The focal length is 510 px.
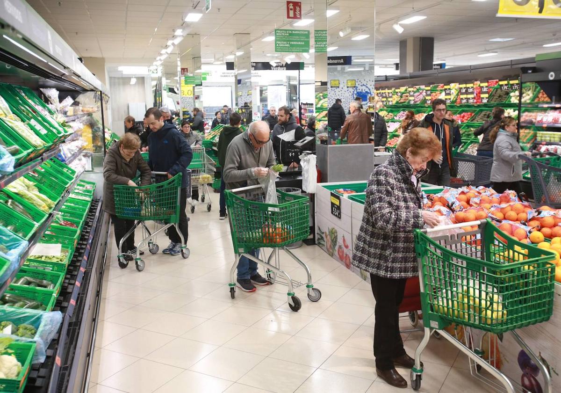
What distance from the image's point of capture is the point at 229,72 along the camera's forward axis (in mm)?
29891

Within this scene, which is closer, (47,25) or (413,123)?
(47,25)

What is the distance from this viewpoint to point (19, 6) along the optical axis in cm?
219

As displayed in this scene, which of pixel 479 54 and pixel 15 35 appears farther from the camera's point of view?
pixel 479 54

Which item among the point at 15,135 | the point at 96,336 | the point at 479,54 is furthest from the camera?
the point at 479,54

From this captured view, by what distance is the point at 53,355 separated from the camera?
8.07ft

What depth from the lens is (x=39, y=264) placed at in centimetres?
327

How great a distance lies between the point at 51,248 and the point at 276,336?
1.77 m

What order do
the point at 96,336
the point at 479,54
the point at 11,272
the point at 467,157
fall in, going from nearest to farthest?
1. the point at 11,272
2. the point at 96,336
3. the point at 467,157
4. the point at 479,54

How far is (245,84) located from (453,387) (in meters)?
15.2

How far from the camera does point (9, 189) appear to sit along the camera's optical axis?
3.20m

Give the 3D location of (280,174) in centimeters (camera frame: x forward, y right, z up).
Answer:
(708, 0, 30)

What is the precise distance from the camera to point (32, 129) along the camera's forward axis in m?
3.62

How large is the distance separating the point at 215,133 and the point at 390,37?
26.1 ft

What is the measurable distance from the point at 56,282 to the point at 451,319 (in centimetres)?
231

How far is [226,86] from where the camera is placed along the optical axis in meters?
35.8

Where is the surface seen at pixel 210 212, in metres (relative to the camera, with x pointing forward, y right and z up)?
(9.04, -1.24, -0.28)

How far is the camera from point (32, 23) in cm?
243

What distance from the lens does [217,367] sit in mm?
3529

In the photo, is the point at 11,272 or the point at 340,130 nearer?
the point at 11,272

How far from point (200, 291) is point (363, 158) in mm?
2851

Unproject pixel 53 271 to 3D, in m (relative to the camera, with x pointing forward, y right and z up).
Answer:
(3.23, -1.43, -0.47)

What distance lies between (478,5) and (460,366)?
10.7 meters
